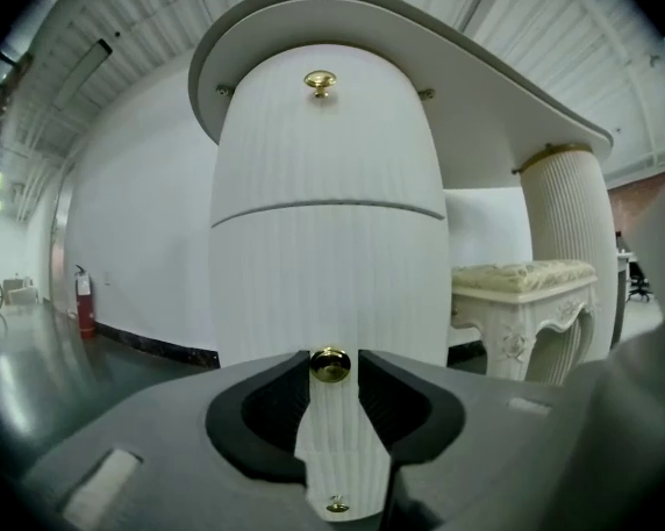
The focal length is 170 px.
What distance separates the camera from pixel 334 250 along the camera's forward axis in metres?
0.124

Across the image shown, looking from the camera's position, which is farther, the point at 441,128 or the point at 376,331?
the point at 441,128

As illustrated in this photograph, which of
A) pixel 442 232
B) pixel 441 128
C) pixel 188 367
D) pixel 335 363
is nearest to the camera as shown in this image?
pixel 335 363

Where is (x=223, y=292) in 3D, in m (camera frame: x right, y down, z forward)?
(-0.093, 0.023, 0.137)

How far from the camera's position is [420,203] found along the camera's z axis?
137 millimetres

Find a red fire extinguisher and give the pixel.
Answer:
(84,303)

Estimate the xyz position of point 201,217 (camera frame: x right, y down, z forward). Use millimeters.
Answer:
(-566, -206, 652)

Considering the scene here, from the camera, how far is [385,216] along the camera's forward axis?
12.8 centimetres

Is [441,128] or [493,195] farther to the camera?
[493,195]

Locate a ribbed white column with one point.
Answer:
(569, 203)

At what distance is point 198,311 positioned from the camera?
645 mm

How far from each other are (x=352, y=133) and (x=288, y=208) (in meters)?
0.079

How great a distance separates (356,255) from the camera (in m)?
0.125

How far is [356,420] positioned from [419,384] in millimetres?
105

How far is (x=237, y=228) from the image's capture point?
0.132 m

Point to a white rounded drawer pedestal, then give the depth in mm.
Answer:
(331, 285), 123 mm

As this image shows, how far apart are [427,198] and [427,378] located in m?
0.142

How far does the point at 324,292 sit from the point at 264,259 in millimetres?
51

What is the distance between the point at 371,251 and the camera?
0.126 meters

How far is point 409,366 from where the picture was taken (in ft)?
0.267
